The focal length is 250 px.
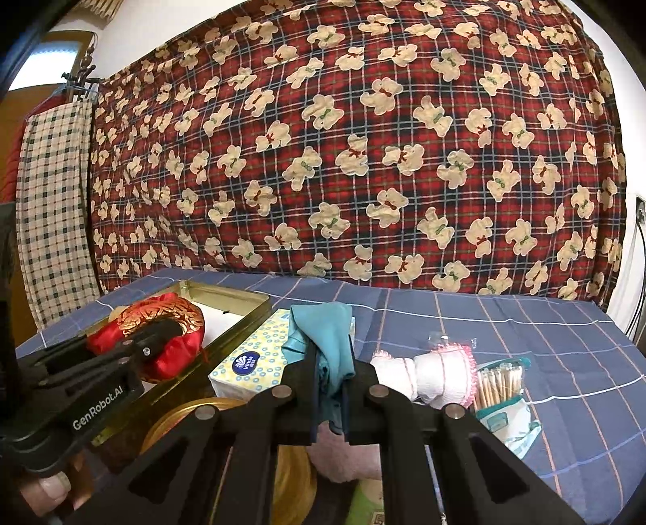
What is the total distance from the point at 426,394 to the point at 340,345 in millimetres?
128

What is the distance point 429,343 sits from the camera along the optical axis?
11.59 inches

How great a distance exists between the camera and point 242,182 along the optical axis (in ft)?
1.497

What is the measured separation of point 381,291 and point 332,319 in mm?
353

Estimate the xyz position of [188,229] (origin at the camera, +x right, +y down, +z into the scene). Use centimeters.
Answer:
(-34.4, -12.3, 54.6)

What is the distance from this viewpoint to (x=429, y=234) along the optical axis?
0.428 metres

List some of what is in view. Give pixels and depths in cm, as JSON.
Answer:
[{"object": "red plaid bear-print blanket", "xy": [363, 141], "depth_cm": 38.1}, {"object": "teal cloth", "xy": [323, 335], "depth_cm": 10.5}]

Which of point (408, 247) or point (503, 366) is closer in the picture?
point (503, 366)

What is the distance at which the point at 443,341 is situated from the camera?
296 mm

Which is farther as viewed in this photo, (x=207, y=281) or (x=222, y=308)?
(x=207, y=281)

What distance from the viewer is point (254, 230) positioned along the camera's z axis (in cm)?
49.5

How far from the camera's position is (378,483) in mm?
110

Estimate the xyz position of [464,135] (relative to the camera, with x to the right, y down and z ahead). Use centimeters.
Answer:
(24.4, -25.2, 33.4)

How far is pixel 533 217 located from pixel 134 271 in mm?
1144

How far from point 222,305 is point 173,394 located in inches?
8.43

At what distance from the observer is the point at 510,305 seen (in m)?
0.364

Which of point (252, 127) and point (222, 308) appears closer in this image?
point (222, 308)

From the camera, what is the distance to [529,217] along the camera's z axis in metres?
0.348
